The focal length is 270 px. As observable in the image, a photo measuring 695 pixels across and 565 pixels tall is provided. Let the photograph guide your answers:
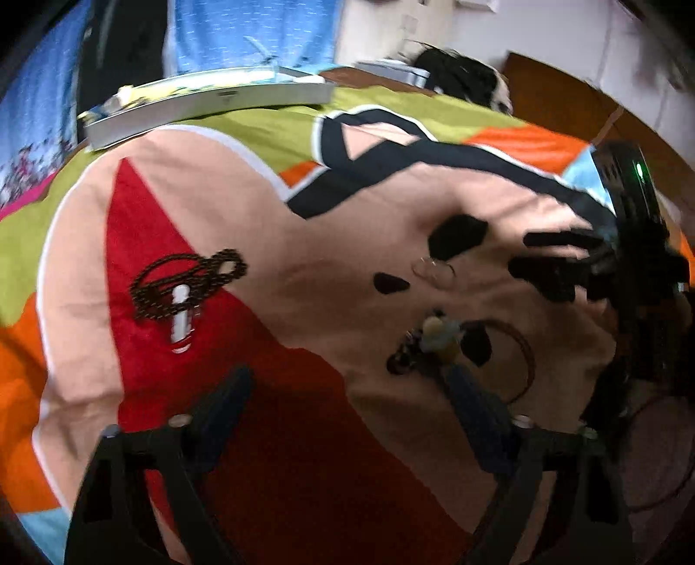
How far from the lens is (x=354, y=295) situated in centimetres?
18.4

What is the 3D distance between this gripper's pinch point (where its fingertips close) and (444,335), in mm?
55

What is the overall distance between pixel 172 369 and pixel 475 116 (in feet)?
2.33

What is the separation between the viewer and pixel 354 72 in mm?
486

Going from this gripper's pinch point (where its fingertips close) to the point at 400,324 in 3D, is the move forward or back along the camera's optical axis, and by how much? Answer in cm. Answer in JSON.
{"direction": "forward", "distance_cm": 3.1}

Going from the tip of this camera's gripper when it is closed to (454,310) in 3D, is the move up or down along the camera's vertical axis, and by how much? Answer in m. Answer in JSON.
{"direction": "up", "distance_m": 0.023}

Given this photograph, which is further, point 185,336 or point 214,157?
point 214,157

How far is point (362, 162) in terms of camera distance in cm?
28.8

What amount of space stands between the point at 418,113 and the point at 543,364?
0.47 meters

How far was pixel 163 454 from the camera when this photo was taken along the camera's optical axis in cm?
5.2

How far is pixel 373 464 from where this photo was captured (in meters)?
0.11

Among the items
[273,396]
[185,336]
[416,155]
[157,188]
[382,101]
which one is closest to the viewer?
[273,396]

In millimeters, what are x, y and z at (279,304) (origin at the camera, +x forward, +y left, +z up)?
(191, 51, -8)

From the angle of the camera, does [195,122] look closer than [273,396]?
No

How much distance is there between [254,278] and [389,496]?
183 millimetres

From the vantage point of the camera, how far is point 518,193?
320mm

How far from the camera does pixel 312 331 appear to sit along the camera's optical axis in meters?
0.17

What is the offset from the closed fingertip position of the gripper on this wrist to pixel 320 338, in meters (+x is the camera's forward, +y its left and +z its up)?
(0.030, 0.017, 0.007)

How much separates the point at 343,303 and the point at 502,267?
0.539ft

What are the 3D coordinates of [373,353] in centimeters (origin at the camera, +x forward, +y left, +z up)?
(14.5, -1.4, -3.4)

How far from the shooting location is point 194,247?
0.20 metres

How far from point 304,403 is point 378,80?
0.68 metres

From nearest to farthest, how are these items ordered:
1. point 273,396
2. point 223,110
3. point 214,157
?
1. point 273,396
2. point 214,157
3. point 223,110

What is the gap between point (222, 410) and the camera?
3.13 inches

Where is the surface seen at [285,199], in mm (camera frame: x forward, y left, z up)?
(252, 64, 94)

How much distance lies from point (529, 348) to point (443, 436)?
0.10 m

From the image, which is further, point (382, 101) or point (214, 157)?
point (382, 101)
